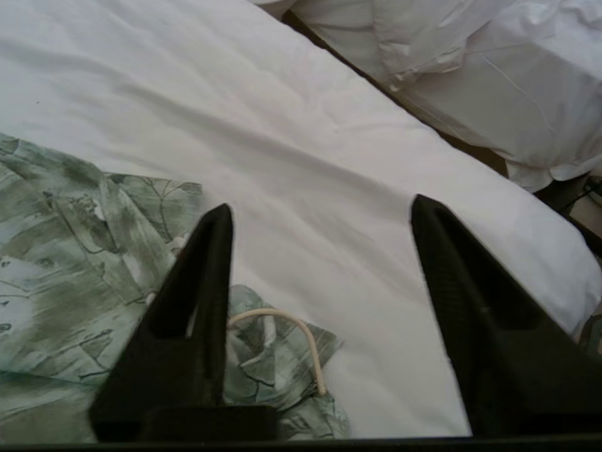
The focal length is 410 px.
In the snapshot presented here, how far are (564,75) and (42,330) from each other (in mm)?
948

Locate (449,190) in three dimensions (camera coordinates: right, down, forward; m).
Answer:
(0.142, -0.034, 0.395)

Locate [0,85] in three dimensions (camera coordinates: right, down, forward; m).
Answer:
(-0.272, -0.127, 0.356)

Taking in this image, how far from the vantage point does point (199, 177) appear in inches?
13.35

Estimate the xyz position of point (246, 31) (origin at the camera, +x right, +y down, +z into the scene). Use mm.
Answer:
(-65, -226, 472)

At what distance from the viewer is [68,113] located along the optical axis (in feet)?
1.159

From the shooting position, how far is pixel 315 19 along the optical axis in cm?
95.4

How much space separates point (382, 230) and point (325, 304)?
3.49 inches

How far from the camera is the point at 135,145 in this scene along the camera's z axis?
34.6 centimetres

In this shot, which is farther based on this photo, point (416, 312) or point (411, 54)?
point (411, 54)

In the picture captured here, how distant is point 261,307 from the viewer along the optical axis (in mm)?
284

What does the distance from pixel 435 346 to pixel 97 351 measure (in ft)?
0.766

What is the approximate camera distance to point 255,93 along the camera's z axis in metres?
0.407

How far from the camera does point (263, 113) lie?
39.4cm

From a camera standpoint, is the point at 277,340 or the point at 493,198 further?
the point at 493,198

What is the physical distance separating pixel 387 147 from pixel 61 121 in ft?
0.983

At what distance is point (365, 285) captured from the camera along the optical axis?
31.1cm

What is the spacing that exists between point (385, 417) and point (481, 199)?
0.238 m

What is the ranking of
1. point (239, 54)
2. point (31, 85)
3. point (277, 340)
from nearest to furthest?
point (277, 340)
point (31, 85)
point (239, 54)

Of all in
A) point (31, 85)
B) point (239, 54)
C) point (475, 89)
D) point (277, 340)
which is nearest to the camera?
point (277, 340)

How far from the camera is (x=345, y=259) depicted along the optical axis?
32.0 centimetres

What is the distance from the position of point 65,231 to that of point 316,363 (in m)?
0.204

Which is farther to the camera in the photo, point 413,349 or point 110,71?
point 110,71
